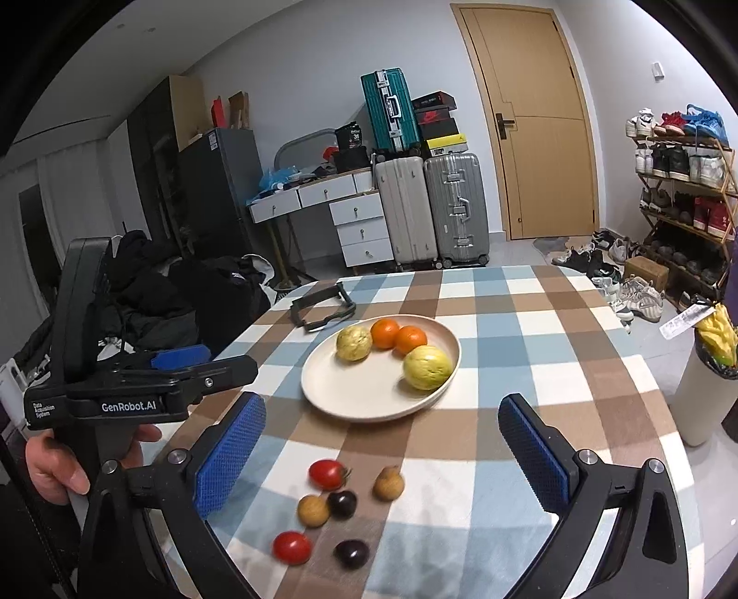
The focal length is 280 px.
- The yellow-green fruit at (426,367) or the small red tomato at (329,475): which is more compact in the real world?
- the small red tomato
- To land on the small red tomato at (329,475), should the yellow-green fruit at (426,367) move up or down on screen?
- down
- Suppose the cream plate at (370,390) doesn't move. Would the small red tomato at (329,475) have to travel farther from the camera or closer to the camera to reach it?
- farther
